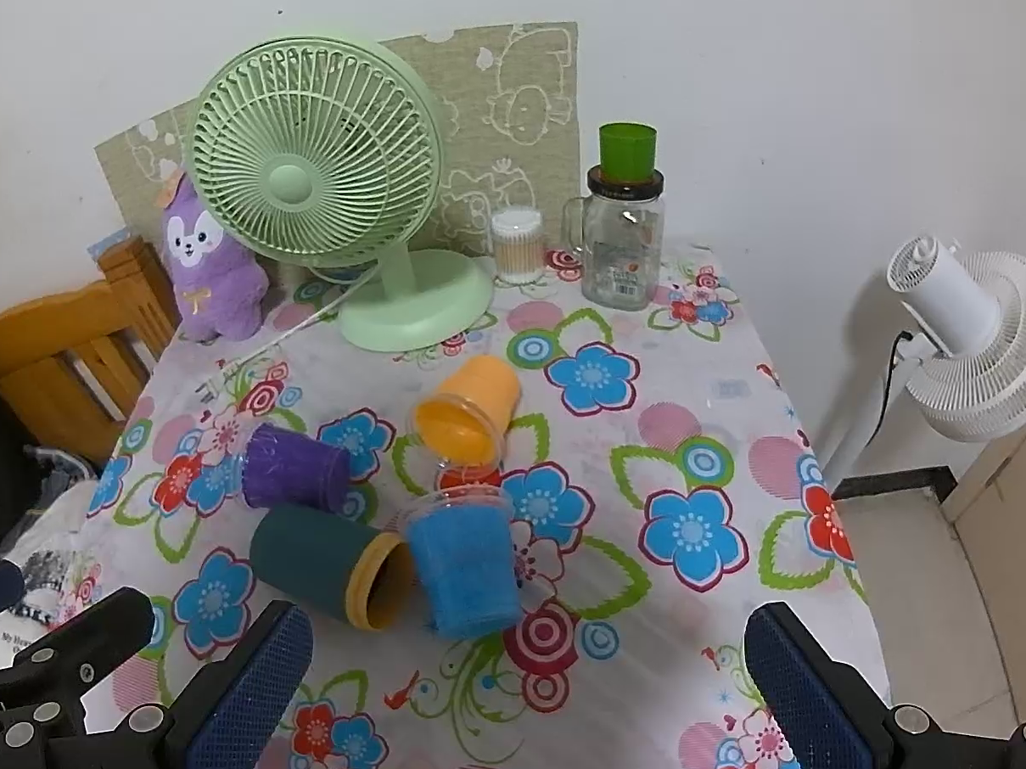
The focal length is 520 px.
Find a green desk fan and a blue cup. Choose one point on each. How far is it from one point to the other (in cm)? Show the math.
Green desk fan: at (315, 149), depth ≈ 30.3 cm
Blue cup: at (462, 564), depth ≈ 30.5 cm
Difference in the image plane ≈ 30.3 cm
Depth difference = 30.5 - 30.3 = 0.2 cm
Distance = √(difference in the image plane² + depth difference²) = √(30.3² + 0.2²) = 30.3 cm
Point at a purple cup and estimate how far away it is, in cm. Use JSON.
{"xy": [294, 465], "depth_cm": 36.1}
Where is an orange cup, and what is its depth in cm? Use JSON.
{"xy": [467, 412], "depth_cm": 36.1}
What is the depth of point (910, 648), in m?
0.945
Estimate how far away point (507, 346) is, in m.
0.507
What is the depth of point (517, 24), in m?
0.401
